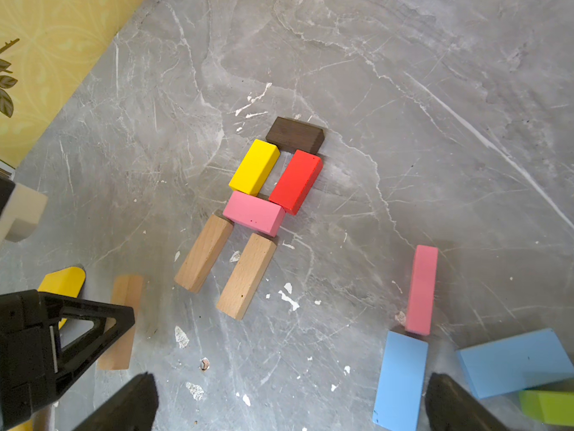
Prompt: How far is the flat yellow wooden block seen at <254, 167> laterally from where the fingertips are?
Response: The horizontal offset in the image from the tool tip to the flat yellow wooden block seen at <254, 167> is 35 millimeters left.

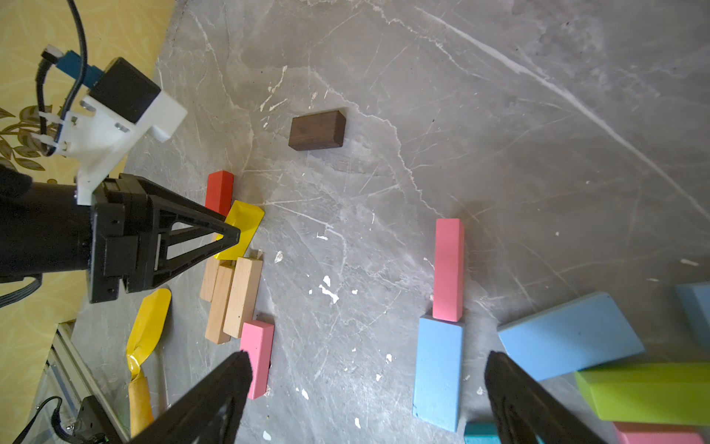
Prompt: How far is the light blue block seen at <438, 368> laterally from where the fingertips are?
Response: The horizontal offset in the image from the tool tip to the light blue block seen at <438, 368> is 49 millimeters right.

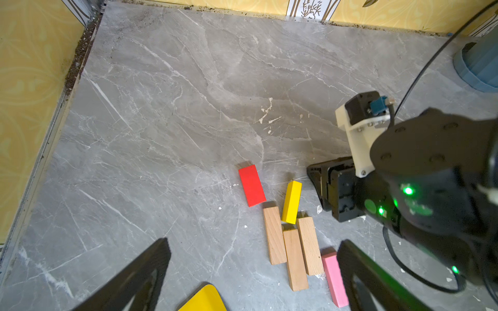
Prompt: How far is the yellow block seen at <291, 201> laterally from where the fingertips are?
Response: The horizontal offset in the image from the tool tip to the yellow block seen at <291, 201> is 66 millimeters right.

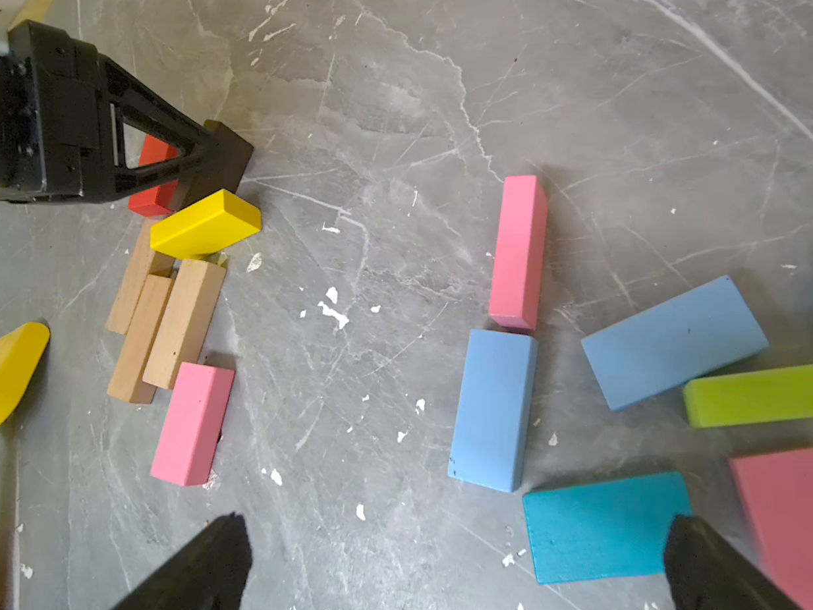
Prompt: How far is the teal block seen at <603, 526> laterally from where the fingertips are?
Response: The horizontal offset in the image from the tool tip to the teal block seen at <603, 526> is 56 millimeters right.

